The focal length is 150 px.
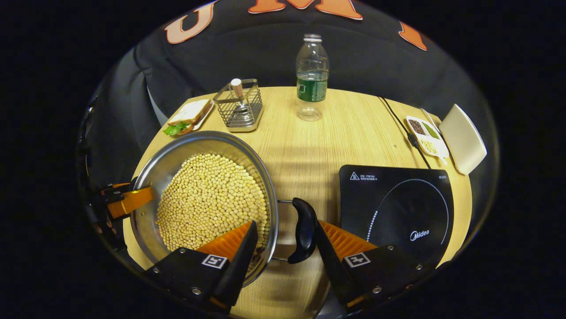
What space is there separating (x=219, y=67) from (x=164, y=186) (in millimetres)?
555

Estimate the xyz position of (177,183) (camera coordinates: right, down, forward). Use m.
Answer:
(-0.195, 0.043, 0.205)

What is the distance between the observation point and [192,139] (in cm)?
19.6

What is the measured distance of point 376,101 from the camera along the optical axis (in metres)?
0.373

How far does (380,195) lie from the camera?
154 mm

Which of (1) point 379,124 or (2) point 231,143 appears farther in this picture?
(1) point 379,124

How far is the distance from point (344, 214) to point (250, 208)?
122mm

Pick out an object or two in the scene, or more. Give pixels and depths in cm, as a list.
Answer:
- induction cooktop [398,208]: 13.8 cm
- table [327,133]: 29.0 cm

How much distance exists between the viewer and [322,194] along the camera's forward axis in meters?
0.213

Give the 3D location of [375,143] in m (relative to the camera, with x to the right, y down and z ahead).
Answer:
(0.202, -0.048, 0.264)

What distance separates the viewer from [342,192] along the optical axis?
0.541 feet

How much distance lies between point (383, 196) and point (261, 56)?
590mm

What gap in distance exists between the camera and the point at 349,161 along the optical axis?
0.802 ft

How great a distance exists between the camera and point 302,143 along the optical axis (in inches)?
10.95

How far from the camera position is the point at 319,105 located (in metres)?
0.277

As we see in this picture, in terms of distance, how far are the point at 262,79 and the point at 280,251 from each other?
2.033 feet

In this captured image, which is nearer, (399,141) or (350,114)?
(399,141)

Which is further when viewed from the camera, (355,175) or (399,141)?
(399,141)
